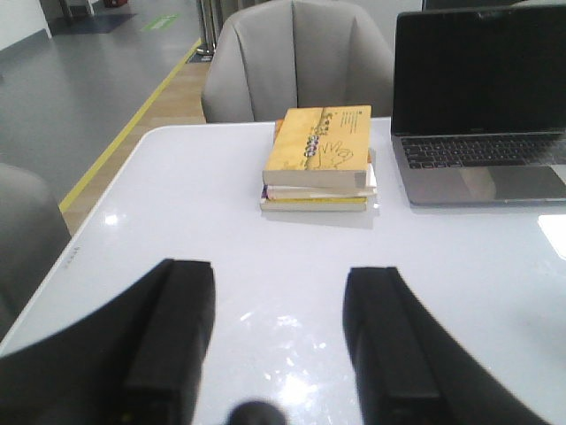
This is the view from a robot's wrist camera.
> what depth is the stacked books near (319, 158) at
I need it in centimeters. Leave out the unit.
61.7
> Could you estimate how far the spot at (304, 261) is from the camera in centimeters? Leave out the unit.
54.4
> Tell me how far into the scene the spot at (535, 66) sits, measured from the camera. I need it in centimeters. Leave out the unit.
71.6
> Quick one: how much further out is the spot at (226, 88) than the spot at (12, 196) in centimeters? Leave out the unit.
32.9
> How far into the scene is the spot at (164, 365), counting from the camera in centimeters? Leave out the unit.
7.8
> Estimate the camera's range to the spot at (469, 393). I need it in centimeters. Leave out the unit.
6.9
